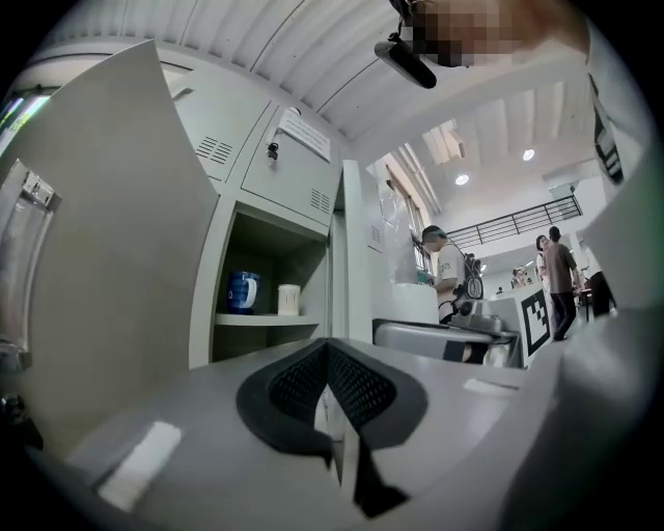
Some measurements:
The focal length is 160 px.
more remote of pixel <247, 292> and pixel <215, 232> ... Pixel <247, 292>
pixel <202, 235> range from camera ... 20.3 centimetres
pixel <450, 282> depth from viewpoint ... 101.0 centimetres
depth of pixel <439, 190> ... 489.6 centimetres
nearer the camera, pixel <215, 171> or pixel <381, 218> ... Pixel <215, 171>
